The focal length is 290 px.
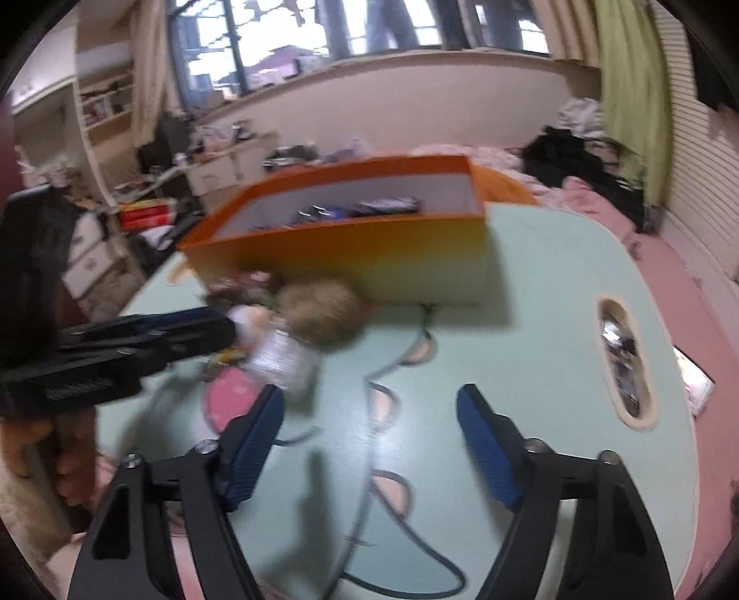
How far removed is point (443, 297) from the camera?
0.187 meters

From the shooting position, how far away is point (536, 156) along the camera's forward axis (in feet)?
2.897

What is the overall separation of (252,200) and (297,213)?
0.191 feet

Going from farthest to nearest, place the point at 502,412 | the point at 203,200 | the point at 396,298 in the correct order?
the point at 203,200, the point at 396,298, the point at 502,412

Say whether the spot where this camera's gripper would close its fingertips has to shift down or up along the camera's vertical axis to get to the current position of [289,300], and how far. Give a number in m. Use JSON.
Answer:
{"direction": "up", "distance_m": 0.046}

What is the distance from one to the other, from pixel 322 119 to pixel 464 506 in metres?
1.644

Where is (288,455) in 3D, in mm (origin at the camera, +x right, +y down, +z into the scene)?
(-42, 75, 135)

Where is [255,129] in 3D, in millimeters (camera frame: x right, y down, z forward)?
(-684, -1119, 1359)

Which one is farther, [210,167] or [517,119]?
[210,167]

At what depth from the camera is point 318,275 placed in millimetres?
187

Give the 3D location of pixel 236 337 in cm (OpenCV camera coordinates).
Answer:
(-7.9, 1.3, 15.8)

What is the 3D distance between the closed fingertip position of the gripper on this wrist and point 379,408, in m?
0.024

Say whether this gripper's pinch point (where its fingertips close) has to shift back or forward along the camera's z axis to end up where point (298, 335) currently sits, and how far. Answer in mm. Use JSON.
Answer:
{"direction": "forward", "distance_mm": 41}

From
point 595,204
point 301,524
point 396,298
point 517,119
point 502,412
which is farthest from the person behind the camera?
point 517,119

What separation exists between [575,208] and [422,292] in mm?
655

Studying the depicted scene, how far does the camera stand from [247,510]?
0.113m

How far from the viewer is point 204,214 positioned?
1449mm

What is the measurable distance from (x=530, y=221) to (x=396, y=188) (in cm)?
14.1

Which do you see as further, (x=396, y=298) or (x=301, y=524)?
(x=396, y=298)

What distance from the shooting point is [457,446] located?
0.124 metres

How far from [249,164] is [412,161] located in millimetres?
1360

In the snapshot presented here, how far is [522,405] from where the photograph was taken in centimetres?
13.0

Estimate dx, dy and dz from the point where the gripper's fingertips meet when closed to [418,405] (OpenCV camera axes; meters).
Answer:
(0.025, 0.012, 0.015)

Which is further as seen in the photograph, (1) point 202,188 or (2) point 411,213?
(1) point 202,188

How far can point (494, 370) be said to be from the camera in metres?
0.150

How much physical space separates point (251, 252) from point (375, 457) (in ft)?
0.504

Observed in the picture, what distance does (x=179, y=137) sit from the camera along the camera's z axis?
133.3 cm
